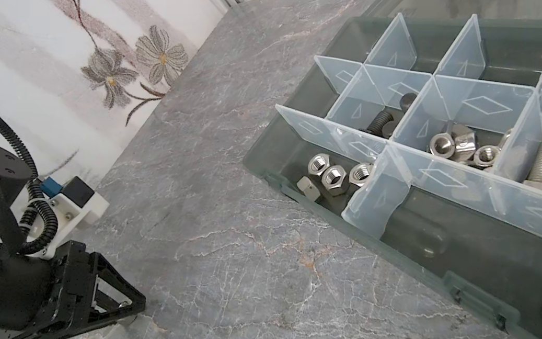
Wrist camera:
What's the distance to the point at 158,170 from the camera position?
Roughly 56.6 cm.
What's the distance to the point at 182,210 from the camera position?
Roughly 46.7 cm.
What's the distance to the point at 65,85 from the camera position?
Roughly 66.1 cm.
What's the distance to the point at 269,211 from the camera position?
Roughly 37.2 cm.
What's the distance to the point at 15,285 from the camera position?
Roughly 31.6 cm.
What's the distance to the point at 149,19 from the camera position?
Roughly 73.2 cm.
